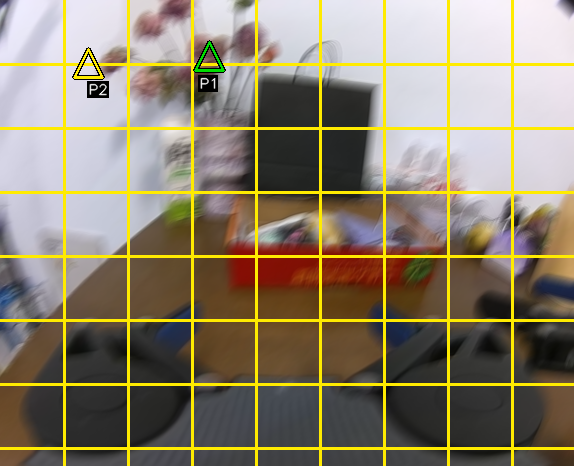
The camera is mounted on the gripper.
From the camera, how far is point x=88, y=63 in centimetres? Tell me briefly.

I'd estimate 53.9 cm.

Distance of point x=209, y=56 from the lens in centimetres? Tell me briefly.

It's 38.3 cm away.

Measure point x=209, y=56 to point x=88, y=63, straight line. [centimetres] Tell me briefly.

About 57.4 cm.

